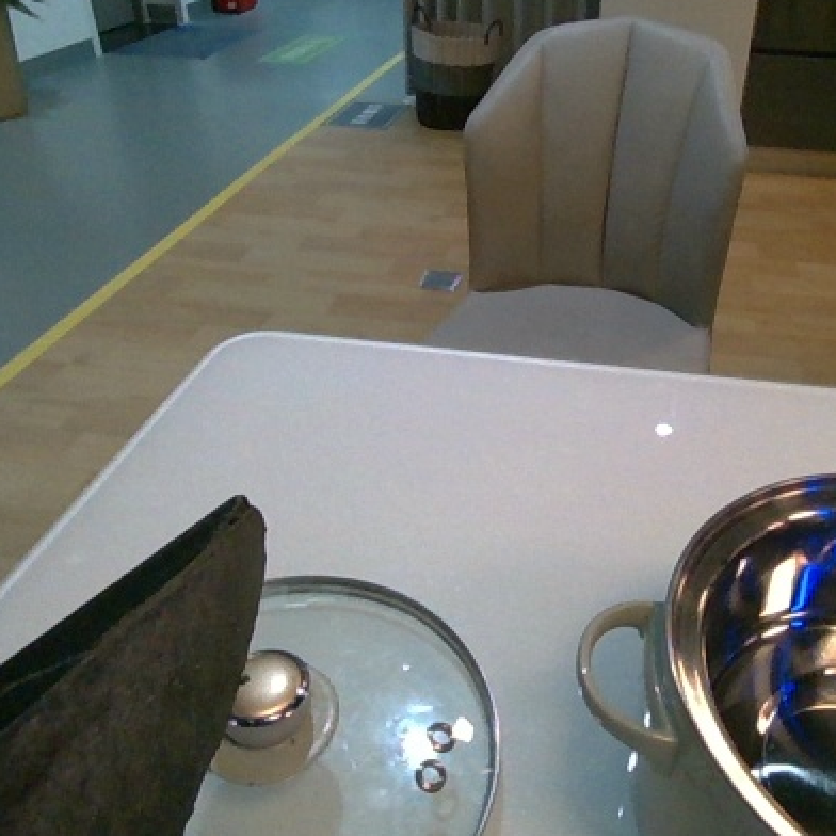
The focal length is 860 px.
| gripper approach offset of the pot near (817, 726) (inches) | 7.7 |
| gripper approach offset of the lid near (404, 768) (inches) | 8.0 |
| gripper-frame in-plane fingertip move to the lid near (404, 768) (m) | 0.076 left and 0.343 down |
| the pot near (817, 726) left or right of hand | right |
